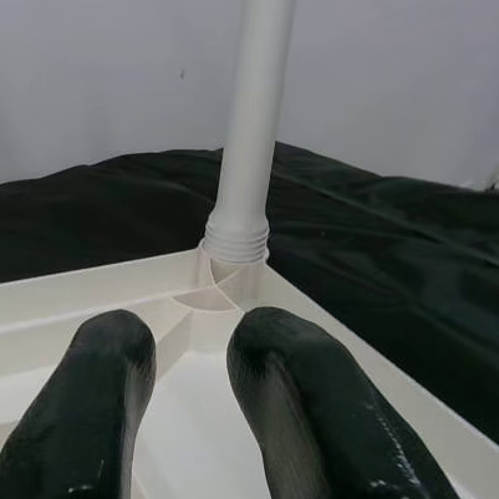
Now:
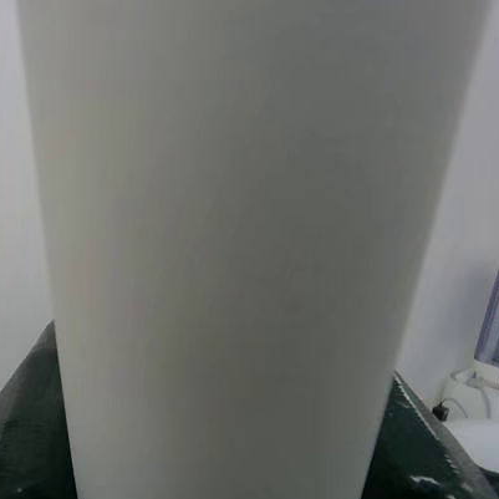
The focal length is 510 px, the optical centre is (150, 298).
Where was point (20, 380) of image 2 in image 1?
on the gripper
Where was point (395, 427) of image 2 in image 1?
on the gripper
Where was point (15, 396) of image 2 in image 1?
on the gripper
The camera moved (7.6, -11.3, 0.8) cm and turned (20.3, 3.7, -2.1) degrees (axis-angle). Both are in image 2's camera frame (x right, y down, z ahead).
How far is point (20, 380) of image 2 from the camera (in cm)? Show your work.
In image 1: it moves with the camera, so can't triangulate
Depth ≈ 6.9 cm
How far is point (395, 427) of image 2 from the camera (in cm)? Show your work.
In image 1: it moves with the camera, so can't triangulate
Depth ≈ 6.3 cm
